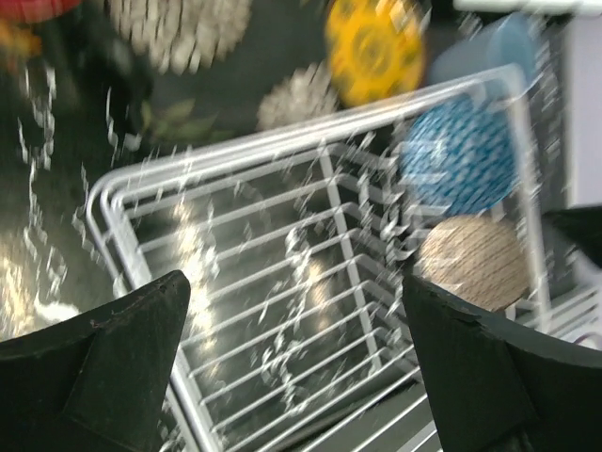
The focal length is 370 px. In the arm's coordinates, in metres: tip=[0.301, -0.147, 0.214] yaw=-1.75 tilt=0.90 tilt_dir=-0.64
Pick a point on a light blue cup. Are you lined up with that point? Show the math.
Light blue cup: pixel (504, 42)
Where the gripper would land if lowered straight down: (185, 232)
Error right in the picture ≈ 0.306 m
Error up in the picture ≈ 0.198 m
Picture right, in the arm's axes = (cos(yaw), sin(yaw)) = (cos(-1.75), sin(-1.75)) = (-0.178, -0.984)
Picture up, in the arm's axes = (-sin(yaw), cos(yaw)) = (0.984, -0.178)
Move = error right * picture right + error up * picture up = 0.306 * (-0.178, -0.984) + 0.198 * (0.984, -0.178) = (0.140, -0.336) m
Target = tip + move = (0.301, -0.147) + (0.140, -0.336) = (0.441, -0.483) m
Distance to move = sqrt(0.140^2 + (-0.336)^2) = 0.364 m
Lined up (within 0.02 m)? 0.364 >= 0.02, so no
